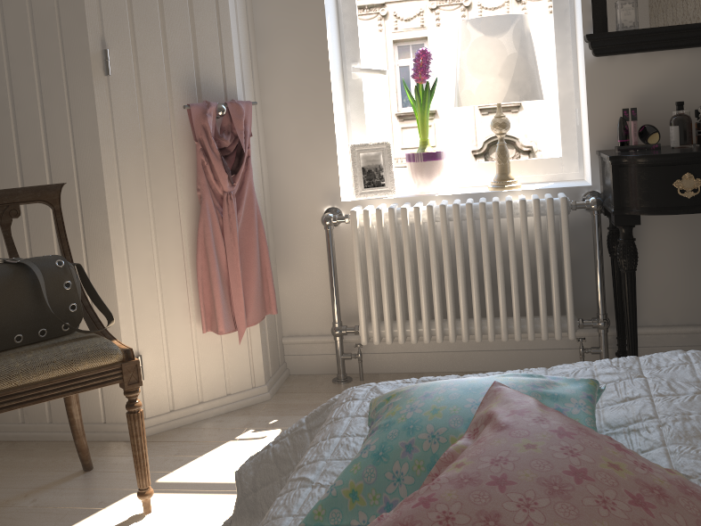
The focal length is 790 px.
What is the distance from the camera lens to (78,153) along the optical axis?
2564 millimetres

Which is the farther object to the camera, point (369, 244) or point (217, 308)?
point (369, 244)

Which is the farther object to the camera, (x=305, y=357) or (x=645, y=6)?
(x=305, y=357)

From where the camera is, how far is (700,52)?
108 inches

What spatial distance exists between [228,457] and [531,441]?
1837mm

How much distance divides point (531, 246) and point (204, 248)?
122cm

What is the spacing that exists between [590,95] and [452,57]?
1.97 feet

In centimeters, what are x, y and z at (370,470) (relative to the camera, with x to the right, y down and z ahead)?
(2, 25, 97)

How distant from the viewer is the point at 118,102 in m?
2.56

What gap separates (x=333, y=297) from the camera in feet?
10.0

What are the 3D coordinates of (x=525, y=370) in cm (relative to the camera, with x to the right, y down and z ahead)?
(33, 20, 150)

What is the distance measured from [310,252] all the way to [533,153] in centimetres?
99

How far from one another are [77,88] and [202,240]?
0.65 meters

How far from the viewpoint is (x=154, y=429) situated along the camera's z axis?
2.74m

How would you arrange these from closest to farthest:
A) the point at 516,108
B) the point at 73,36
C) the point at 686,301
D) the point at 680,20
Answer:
1. the point at 73,36
2. the point at 680,20
3. the point at 686,301
4. the point at 516,108

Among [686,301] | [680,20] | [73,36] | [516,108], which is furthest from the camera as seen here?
[516,108]

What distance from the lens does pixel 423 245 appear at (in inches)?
116

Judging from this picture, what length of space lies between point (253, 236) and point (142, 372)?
60 centimetres

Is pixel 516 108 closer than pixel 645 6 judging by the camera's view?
No

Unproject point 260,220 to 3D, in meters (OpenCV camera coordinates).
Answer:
(-0.33, -0.16, 2.89)

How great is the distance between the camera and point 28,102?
256cm

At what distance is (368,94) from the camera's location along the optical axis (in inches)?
128

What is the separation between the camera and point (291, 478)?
1.20 meters
